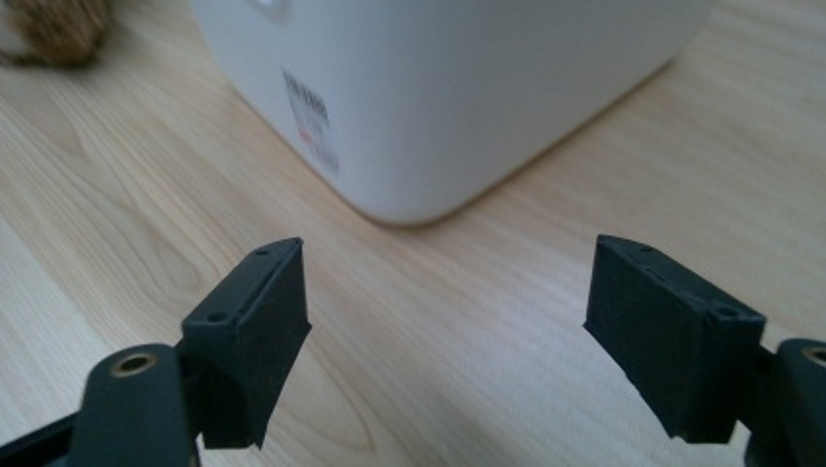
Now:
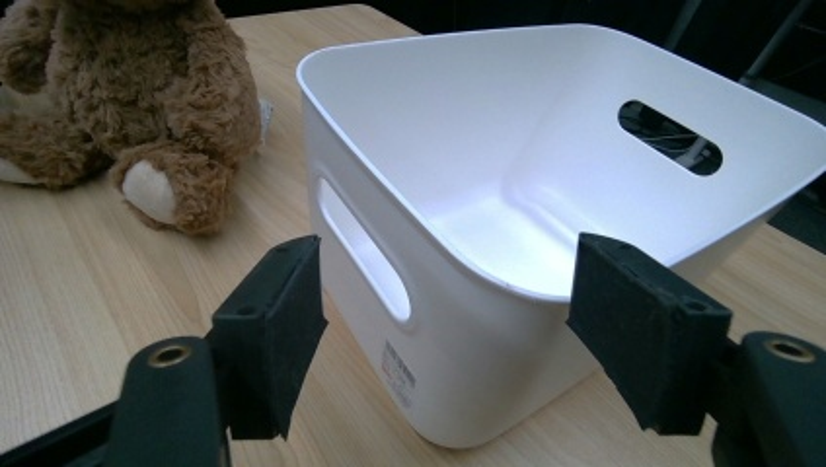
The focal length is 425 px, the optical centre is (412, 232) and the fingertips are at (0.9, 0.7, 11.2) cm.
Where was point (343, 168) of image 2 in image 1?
out of view
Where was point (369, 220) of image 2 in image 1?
out of view
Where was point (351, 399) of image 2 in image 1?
[282, 201]
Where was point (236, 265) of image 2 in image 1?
[124, 90]
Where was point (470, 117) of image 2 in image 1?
out of view
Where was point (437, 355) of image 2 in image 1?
[338, 39]
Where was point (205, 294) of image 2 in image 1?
[87, 126]
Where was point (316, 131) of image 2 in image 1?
out of view
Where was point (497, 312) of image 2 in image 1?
out of view
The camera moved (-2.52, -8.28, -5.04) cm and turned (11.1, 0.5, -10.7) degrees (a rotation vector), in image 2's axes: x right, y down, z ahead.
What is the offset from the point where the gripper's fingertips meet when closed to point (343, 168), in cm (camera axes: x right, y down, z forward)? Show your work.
Match in image 1: out of view, so can't triangulate
Depth by eye ≈ 19.4 cm
Right of the camera = (x − centre x) × depth / focal length = (343 − 412) × 19.4 / 425 = -3.1 cm
Down from the camera = (y − centre y) × depth / focal length = (168 − 232) × 19.4 / 425 = -2.9 cm
Offset = (right, down, depth) − fingertips = (-3.1, -2.9, 19.4) − (0.9, 0.7, 11.2) = (-4.0, -3.6, 8.2) cm
Would closing now pinch that exact spot? no
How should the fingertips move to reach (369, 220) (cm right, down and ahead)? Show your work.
Match in image 1: out of view, so can't triangulate
Depth by eye ≈ 18.7 cm
Right of the camera = (x − centre x) × depth / focal length = (369 − 412) × 18.7 / 425 = -1.9 cm
Down from the camera = (y − centre y) × depth / focal length = (220 − 232) × 18.7 / 425 = -0.5 cm
Offset = (right, down, depth) − fingertips = (-1.9, -0.5, 18.7) − (0.9, 0.7, 11.2) = (-2.8, -1.2, 7.5) cm
Would closing now pinch that exact spot? no
